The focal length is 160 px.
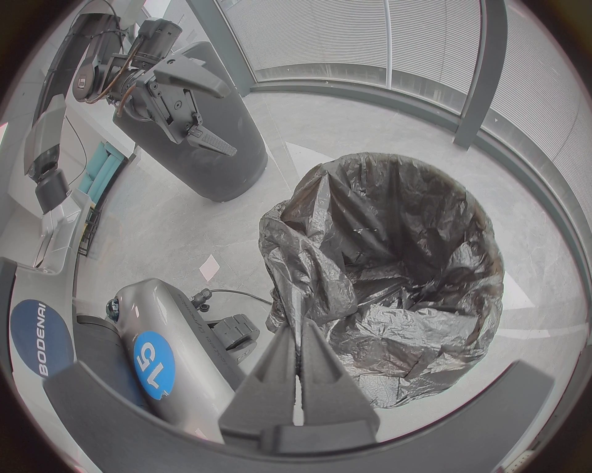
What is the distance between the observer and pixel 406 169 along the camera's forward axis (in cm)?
14.0

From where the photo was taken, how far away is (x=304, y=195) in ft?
0.430

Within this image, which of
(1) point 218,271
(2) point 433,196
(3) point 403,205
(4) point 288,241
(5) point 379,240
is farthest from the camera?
(1) point 218,271

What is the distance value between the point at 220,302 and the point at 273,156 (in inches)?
21.18

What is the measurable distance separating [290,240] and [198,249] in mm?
533

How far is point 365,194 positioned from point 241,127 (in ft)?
1.340

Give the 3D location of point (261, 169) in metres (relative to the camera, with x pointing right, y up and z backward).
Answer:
(-0.122, 0.237, -0.527)

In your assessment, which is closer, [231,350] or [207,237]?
[231,350]

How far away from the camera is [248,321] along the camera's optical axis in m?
0.312

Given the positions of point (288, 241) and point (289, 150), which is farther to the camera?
point (289, 150)

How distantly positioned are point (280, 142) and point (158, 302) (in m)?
0.658

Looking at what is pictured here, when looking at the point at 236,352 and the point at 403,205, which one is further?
the point at 236,352

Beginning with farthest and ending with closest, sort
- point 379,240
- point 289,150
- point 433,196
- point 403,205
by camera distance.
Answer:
point 289,150, point 379,240, point 403,205, point 433,196

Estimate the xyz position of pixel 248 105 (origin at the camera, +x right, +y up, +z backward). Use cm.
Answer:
(-33.2, 92.1, -89.3)

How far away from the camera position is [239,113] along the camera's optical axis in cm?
35.8

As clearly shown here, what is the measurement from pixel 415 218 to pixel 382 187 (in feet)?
0.190

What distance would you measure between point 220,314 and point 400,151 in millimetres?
746

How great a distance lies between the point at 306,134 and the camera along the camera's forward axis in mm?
575

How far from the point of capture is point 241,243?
0.460 metres

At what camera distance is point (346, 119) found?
1.822 feet

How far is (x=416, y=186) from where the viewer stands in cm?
14.4

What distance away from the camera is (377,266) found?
23.4 cm

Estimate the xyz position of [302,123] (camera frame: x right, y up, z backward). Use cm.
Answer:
(2.8, 51.0, -61.9)
